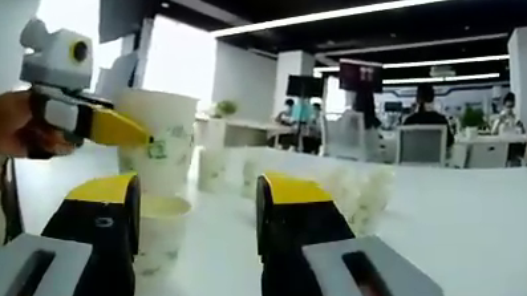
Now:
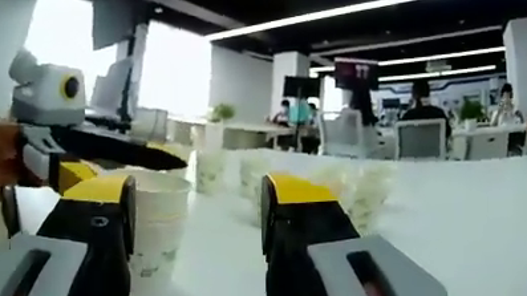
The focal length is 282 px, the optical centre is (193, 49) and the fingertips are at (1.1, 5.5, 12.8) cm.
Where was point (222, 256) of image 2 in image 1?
[224, 257]
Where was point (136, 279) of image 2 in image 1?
[139, 279]
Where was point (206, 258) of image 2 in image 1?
[209, 258]
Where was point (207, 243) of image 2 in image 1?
[210, 243]
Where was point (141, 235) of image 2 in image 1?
[145, 235]
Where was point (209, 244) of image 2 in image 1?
[211, 244]
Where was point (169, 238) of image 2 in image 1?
[172, 237]
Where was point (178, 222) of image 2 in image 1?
[181, 221]
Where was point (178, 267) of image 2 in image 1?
[180, 266]
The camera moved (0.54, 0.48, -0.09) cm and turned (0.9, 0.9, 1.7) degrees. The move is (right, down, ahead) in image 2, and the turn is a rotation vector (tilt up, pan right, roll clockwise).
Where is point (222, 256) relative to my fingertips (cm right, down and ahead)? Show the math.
Match in image 1: (224, 257)
Lens distortion: too large to triangulate
Estimated depth ≈ 26.0 cm
Right of the camera ≈ 3.4 cm
Down from the camera ≈ 24.0 cm
Offset = (right, down, depth) - fingertips = (3.4, 24.0, 26.0) - (1.1, 5.5, 12.8) = (2.3, 18.5, 13.2) cm
Between the fingers? no
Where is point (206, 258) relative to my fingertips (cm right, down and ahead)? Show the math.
Match in image 1: (209, 258)
Lens distortion: too large to triangulate
Estimated depth ≈ 25.7 cm
Right of the camera ≈ 1.5 cm
Down from the camera ≈ 23.9 cm
Offset = (right, down, depth) - fingertips = (1.5, 23.9, 25.7) - (1.1, 5.5, 12.8) = (0.4, 18.4, 12.9) cm
Between the fingers? no
